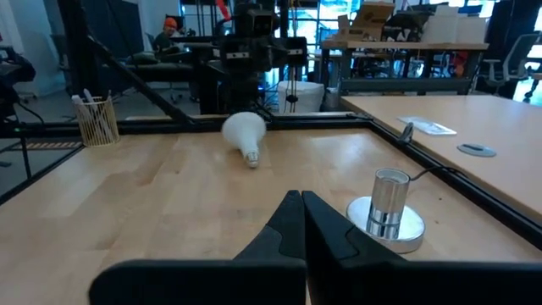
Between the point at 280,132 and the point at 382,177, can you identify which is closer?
the point at 382,177

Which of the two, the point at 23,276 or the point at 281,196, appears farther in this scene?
the point at 281,196

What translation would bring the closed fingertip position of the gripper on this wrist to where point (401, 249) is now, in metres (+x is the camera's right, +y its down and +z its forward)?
(0.137, 0.092, 0.207)

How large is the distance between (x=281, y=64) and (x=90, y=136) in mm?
474

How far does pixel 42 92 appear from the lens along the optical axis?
4.151 metres

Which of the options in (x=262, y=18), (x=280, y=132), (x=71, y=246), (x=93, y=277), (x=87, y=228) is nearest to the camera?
(x=93, y=277)

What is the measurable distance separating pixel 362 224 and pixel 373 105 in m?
0.851

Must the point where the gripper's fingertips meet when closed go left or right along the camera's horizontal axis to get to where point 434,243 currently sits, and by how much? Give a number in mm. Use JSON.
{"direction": "right", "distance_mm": 186}

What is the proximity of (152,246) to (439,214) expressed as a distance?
38.7 cm

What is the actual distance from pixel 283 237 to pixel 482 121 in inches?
41.74

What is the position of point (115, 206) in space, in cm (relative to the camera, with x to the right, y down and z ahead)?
(-23.5, 7.8, 40.9)

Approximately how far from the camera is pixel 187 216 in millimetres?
386

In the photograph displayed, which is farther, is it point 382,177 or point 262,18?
point 262,18

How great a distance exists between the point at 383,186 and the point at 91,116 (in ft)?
2.084

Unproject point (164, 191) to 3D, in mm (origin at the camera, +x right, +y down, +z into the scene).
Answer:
(-177, 62, 449)

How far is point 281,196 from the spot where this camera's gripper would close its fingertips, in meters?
0.331

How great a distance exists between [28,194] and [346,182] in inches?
20.63

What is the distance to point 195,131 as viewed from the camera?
0.736 meters

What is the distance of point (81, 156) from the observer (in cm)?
59.1

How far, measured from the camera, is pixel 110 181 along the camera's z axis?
0.481 m

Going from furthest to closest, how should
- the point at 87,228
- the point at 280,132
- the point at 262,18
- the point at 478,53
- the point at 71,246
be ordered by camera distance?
the point at 478,53
the point at 280,132
the point at 262,18
the point at 87,228
the point at 71,246

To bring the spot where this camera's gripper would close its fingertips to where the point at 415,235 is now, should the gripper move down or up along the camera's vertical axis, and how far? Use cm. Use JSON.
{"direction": "down", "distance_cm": 7.9}

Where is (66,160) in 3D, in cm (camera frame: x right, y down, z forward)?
(-43.2, 1.4, 57.1)

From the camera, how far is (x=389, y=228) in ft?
1.085

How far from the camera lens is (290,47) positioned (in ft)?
2.011

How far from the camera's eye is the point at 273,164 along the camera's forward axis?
0.550m

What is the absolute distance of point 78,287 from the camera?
0.890 ft
